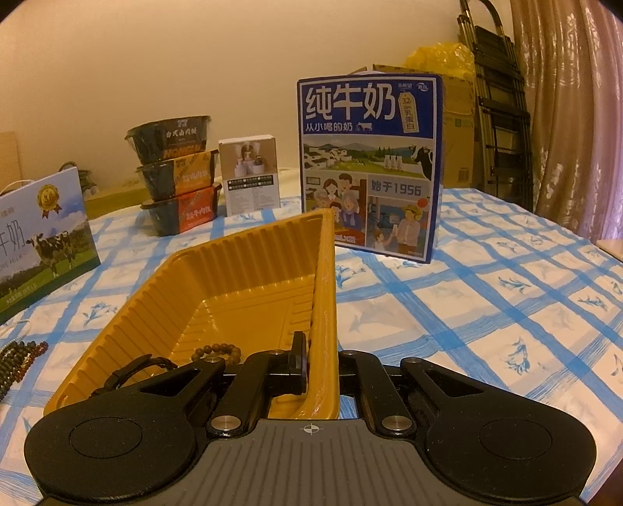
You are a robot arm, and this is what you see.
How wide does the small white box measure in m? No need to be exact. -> 0.13 metres
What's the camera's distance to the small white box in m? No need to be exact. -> 0.63 metres
